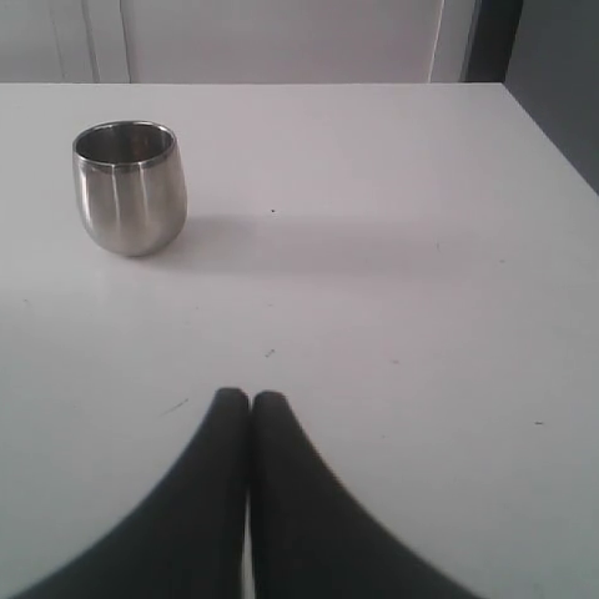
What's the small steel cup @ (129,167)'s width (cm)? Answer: It's about 7.1 cm across.
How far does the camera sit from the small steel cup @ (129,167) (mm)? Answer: Depth: 386 mm.
